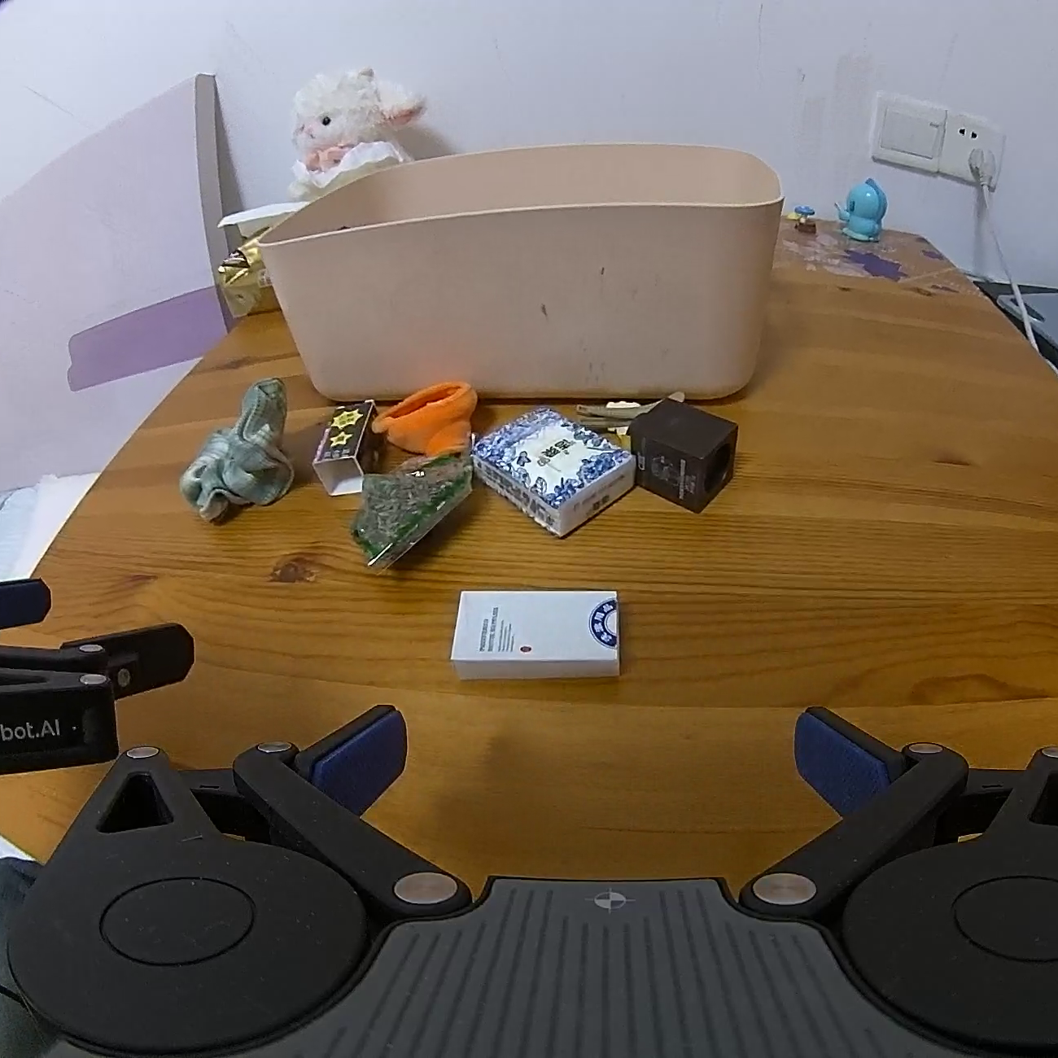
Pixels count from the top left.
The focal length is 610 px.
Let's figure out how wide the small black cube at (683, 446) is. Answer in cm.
5.0 centimeters
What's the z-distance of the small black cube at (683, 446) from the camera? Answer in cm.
25.1 centimeters
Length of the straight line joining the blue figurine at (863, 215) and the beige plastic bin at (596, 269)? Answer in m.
0.450 meters
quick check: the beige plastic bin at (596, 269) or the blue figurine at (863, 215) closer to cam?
the beige plastic bin
